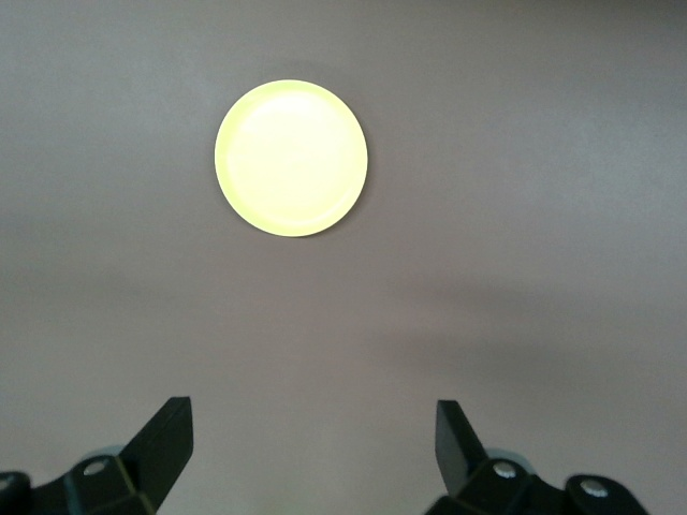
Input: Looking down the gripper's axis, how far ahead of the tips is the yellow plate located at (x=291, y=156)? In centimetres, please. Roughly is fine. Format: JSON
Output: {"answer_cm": 37}
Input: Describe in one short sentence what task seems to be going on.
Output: The open gripper may be about to pick up the round yellow object.
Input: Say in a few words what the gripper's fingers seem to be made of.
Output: Black plastic or metal
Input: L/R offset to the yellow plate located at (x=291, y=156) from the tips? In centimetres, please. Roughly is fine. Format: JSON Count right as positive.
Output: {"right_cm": -5}
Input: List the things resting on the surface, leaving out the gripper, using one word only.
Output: Disc
